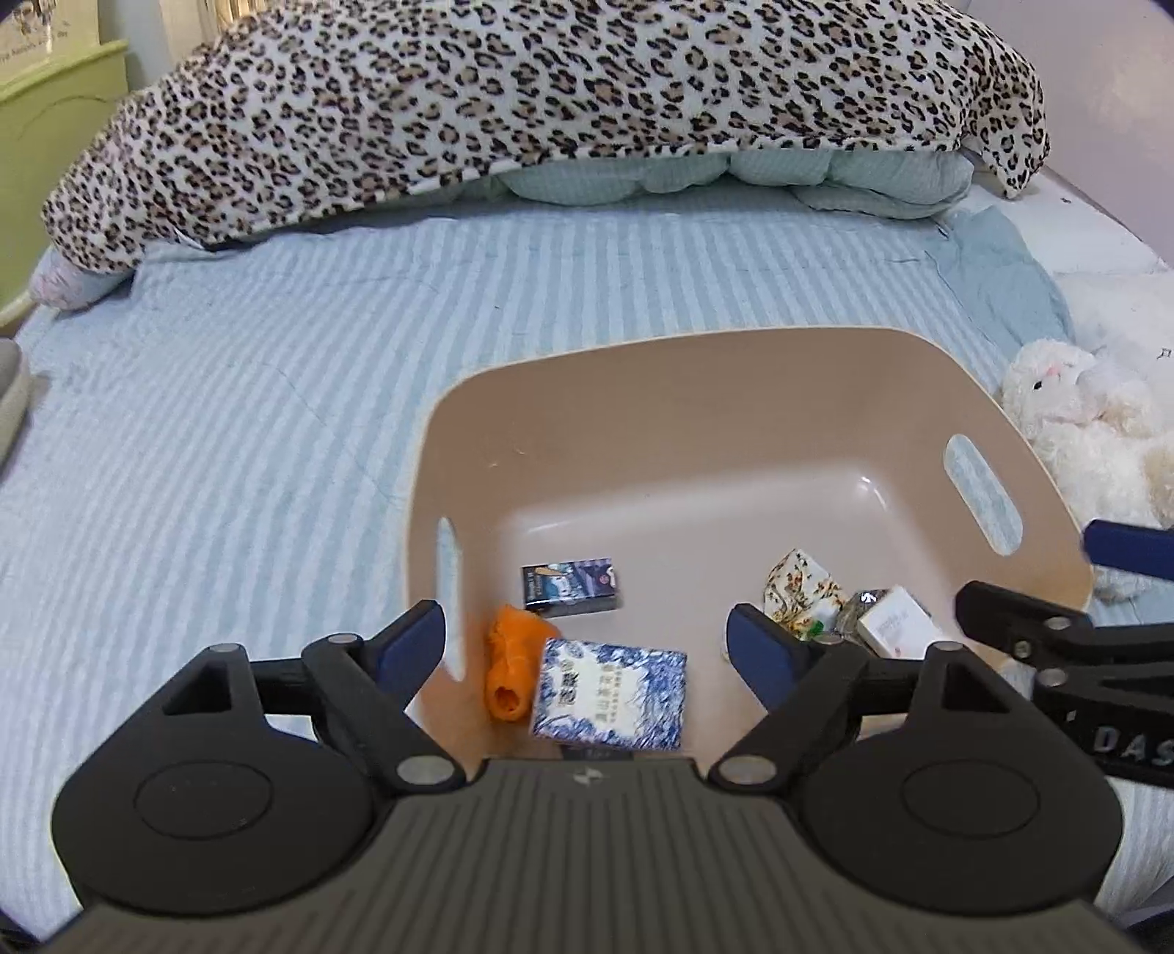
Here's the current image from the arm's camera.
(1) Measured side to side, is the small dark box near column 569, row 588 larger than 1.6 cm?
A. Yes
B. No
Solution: A.
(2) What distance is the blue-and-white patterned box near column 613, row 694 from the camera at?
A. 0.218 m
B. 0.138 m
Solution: A.
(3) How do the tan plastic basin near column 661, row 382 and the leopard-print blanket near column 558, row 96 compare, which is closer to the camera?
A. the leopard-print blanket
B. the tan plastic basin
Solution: B.
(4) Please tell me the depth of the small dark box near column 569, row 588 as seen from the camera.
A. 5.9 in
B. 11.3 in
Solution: B.
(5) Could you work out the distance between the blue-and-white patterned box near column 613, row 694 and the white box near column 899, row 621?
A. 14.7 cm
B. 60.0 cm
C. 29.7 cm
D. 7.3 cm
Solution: A.
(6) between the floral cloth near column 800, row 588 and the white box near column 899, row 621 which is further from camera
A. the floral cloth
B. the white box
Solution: A.
